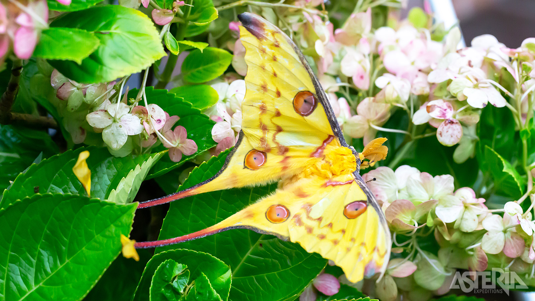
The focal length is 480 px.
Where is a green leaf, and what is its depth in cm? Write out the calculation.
Location: (115, 44)
Opposite edges: (49, 61), (159, 35)
Size in pixels = sqrt((159 - 49)^2 + (61 - 35)^2) = 113 px
Physical size: about 7.0 cm
Depth = focal length * physical size / size in pixels = 480 * 7.0 / 113 = 29.7 cm
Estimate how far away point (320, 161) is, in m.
0.38
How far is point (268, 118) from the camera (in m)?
0.37
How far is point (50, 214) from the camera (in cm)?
31.3
